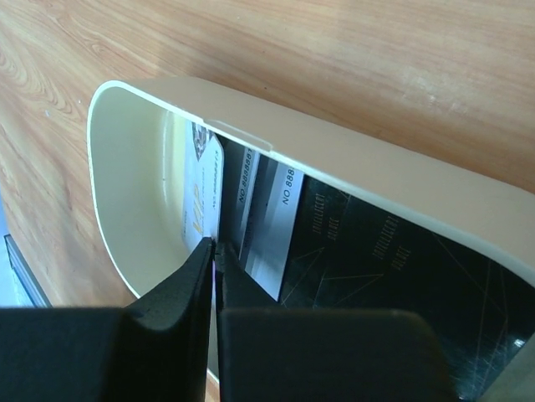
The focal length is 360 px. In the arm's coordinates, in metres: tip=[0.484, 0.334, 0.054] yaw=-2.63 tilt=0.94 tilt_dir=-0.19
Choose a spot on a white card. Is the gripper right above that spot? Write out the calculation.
White card: at (202, 197)
Going straight down, the gripper lands at: (256, 230)
Gap right in the image: about -0.017 m
Gap up in the image: about 0.016 m
Image right, in the arm's axes = (cos(yaw), sin(yaw)) = (cos(-2.63), sin(-2.63)) = (-0.872, -0.490)
Image up, in the arm's axes = (-sin(yaw), cos(yaw)) = (0.490, -0.872)
Move = gap right * image right + gap up * image up = -0.017 * (-0.872, -0.490) + 0.016 * (0.490, -0.872) = (0.023, -0.006) m
Target = tip + move = (0.484, 0.334) + (0.023, -0.006) = (0.507, 0.328) m
Length of the move = sqrt(0.023^2 + (-0.006)^2) = 0.024 m
Lined up (within 0.02 m)? 0.024 >= 0.02, so no
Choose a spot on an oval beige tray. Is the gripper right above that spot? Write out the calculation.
Oval beige tray: at (399, 172)
Going straight down, the gripper lands at: (256, 230)
Gap right in the image: about 0.070 m
Gap up in the image: about 0.045 m
Image right, in the arm's axes = (cos(yaw), sin(yaw)) = (cos(-2.63), sin(-2.63)) = (-0.872, -0.490)
Image up, in the arm's axes = (-sin(yaw), cos(yaw)) = (0.490, -0.872)
Move = gap right * image right + gap up * image up = 0.070 * (-0.872, -0.490) + 0.045 * (0.490, -0.872) = (-0.039, -0.074) m
Target = tip + move = (0.484, 0.334) + (-0.039, -0.074) = (0.445, 0.260) m
Length of the move = sqrt((-0.039)^2 + (-0.074)^2) = 0.084 m
Lined up (within 0.02 m)? 0.084 >= 0.02, so no
